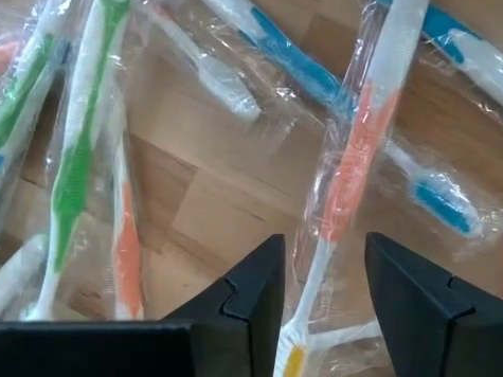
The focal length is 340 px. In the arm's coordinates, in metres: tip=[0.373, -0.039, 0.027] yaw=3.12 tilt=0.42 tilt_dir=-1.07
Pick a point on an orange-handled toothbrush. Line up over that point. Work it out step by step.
Orange-handled toothbrush: at (360, 155)
Where the gripper would land: (337, 236)
Gap right in the image ≈ 0.007 m
Gap up in the image ≈ 0.030 m
Image right, in the arm's axes = (cos(yaw), sin(yaw)) = (cos(3.12), sin(3.12)) = (-1.000, 0.022)
Image up, in the arm's axes = (-sin(yaw), cos(yaw)) = (-0.022, -1.000)
Move = gap right · image right + gap up · image up = 0.007 · (-1.000, 0.022) + 0.030 · (-0.022, -1.000) = (-0.008, -0.030) m
Target = tip + move = (0.373, -0.039) + (-0.008, -0.030) = (0.365, -0.069) m
Distance to move = √((-0.008)² + (-0.030)²) = 0.031 m
Lined up before the move (within 0.02 m)? 0.031 ≥ 0.02, so no
